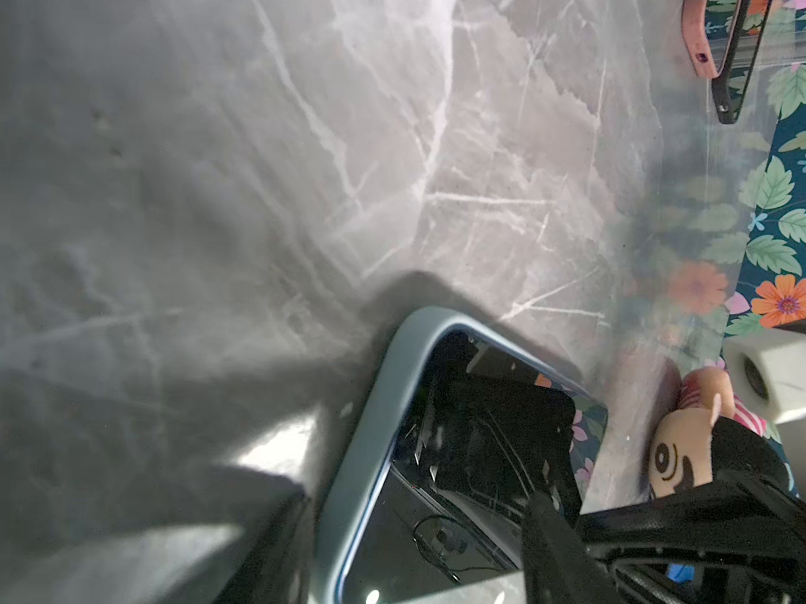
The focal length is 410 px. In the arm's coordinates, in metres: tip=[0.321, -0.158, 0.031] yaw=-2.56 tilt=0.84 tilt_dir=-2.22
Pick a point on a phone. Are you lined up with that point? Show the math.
Phone: pixel (464, 417)
Where the gripper would land if lowered straight down: (389, 499)
Gap right in the image ≈ 0.022 m
Gap up in the image ≈ 0.013 m
Image right, in the arm's axes = (cos(yaw), sin(yaw)) = (cos(-2.56), sin(-2.56)) = (-0.836, -0.549)
Image up, in the arm's axes = (-sin(yaw), cos(yaw)) = (0.549, -0.836)
Move = gap right × image right + gap up × image up = 0.022 × (-0.836, -0.549) + 0.013 × (0.549, -0.836) = (-0.011, -0.023) m
Goal = tip + move = (0.321, -0.158) + (-0.011, -0.023) = (0.310, -0.181) m
Length of the move = √((-0.011)² + (-0.023)²) = 0.025 m
Lined up (within 0.02 m)? 0.025 ≥ 0.02, so no
